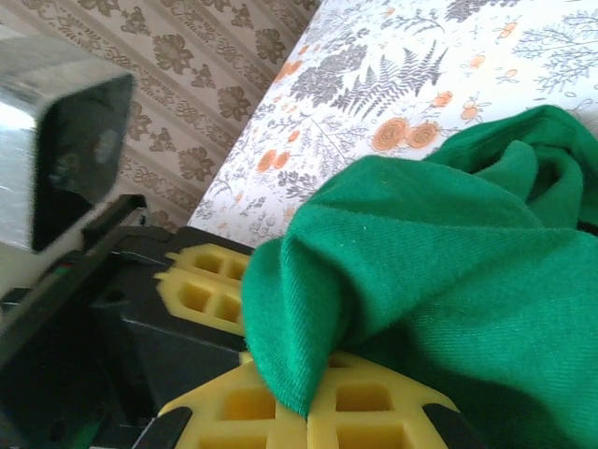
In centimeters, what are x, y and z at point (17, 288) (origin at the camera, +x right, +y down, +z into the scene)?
(-9.5, 2.1, 12.0)

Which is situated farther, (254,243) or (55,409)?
(254,243)

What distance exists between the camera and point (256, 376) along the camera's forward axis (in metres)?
0.074

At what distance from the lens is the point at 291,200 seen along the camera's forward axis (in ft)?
1.417

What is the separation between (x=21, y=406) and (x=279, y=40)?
77.8cm

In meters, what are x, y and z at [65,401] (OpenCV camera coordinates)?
(-0.066, 0.049, 0.100)

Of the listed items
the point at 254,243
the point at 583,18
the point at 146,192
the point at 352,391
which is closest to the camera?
the point at 352,391

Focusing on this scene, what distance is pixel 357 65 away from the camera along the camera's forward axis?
0.473m

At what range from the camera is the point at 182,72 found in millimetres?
651

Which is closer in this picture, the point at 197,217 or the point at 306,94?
the point at 306,94

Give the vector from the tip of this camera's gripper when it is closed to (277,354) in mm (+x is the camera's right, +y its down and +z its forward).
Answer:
(-6, -11, -23)

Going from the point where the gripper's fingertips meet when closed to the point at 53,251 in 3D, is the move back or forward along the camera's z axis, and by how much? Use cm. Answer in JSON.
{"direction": "forward", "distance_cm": 3.8}

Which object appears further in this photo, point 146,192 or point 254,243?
point 146,192

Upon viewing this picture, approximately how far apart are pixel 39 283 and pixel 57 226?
0.034 m

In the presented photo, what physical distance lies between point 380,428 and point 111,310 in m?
0.082

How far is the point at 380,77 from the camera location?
42.4 centimetres

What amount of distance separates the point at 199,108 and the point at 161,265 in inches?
24.45

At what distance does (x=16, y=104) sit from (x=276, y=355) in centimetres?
7.2

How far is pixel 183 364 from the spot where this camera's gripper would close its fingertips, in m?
0.038

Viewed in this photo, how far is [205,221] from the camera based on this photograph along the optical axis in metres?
0.584

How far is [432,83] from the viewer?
1.163 ft

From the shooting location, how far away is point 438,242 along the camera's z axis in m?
0.076

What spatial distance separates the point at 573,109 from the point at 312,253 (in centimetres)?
25.8

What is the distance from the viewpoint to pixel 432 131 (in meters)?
0.325

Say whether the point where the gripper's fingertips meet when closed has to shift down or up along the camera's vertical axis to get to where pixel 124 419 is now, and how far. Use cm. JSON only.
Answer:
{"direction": "down", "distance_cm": 3.3}

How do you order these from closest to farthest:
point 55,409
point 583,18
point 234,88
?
point 55,409, point 583,18, point 234,88

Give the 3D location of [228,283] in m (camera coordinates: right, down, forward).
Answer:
(-0.025, 0.020, 0.124)
